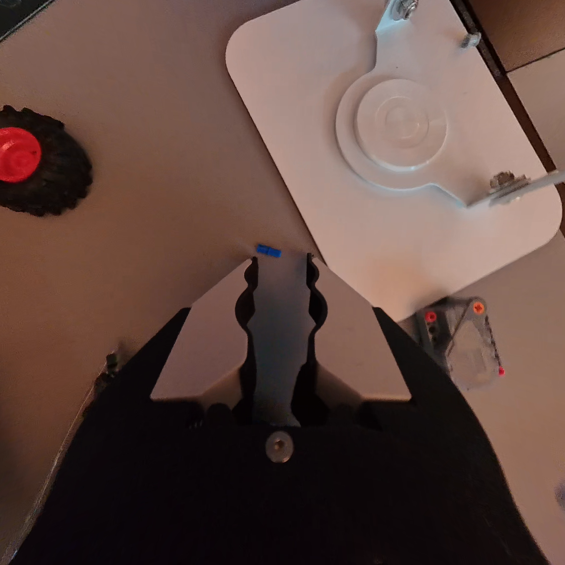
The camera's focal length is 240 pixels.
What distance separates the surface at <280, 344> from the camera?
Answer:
Around 15.3 centimeters.
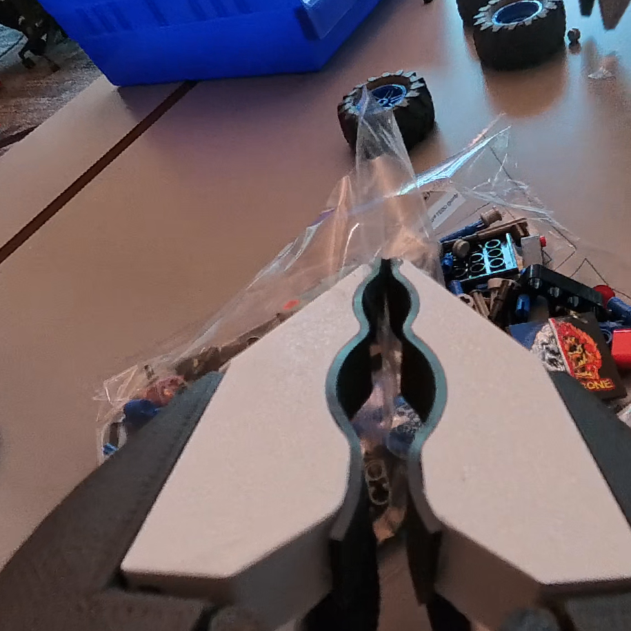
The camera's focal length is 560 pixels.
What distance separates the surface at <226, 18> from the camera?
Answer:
Around 43.5 centimeters.
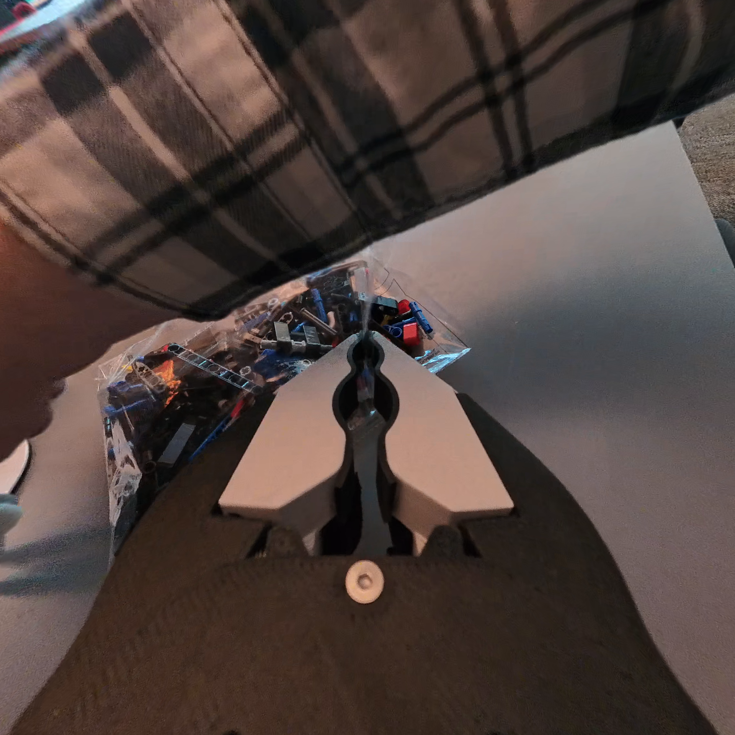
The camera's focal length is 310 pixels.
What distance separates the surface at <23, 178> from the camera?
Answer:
Around 6.0 centimeters.
